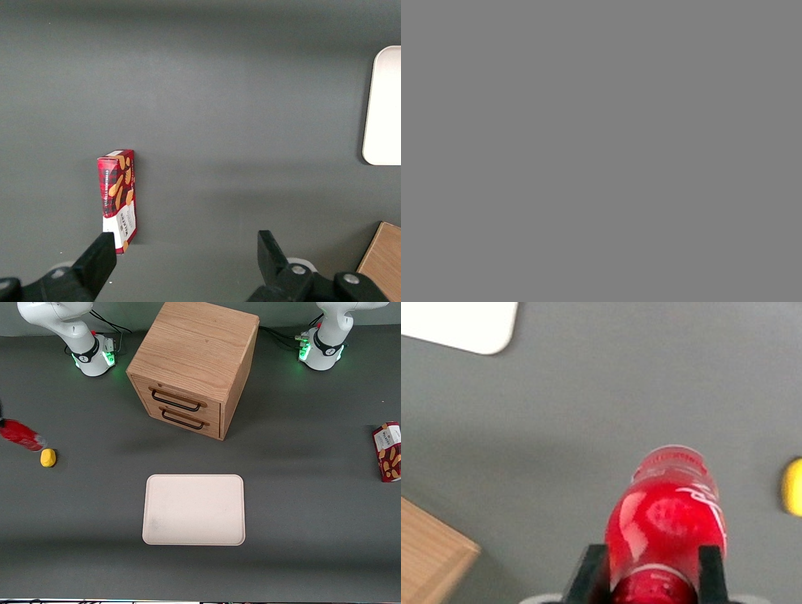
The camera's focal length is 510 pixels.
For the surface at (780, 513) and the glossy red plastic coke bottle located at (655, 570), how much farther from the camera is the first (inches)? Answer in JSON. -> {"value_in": 21}
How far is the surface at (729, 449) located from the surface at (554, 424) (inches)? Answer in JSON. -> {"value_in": 9}
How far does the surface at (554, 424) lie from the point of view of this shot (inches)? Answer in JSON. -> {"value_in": 27}
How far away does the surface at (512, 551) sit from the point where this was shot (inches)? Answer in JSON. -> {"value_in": 29}
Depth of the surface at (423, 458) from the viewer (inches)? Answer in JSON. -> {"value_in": 28}
